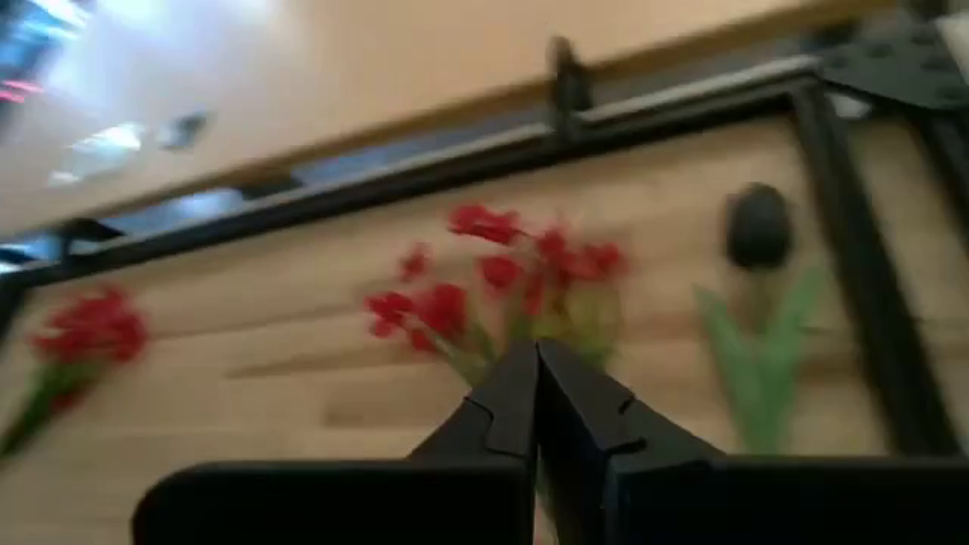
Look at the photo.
Camera-to-dark bloom range? Tell me briefly. Somewhere near 274 mm.
Estimate the physical length of the dark bloom from the picture. Tell me briefly. About 53 mm, I think.
